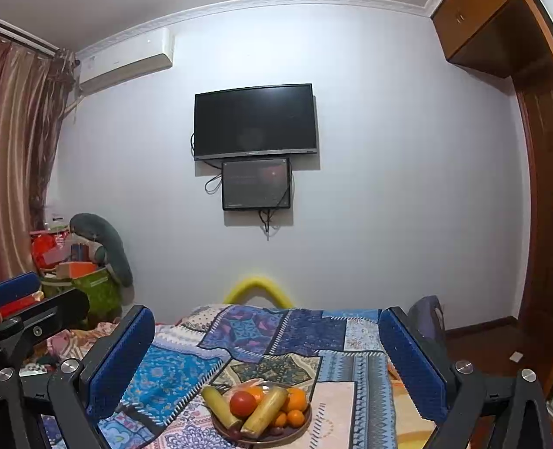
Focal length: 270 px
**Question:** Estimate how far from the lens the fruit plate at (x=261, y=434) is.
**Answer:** 14.7 in.

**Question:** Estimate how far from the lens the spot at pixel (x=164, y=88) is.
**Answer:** 62.8 in.

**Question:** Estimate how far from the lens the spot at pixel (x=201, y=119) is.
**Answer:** 59.5 in.

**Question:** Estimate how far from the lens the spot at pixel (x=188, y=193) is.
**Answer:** 64.0 in.

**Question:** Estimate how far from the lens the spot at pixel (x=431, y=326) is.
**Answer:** 51.4 in.

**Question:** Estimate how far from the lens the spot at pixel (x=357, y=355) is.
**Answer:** 25.2 in.

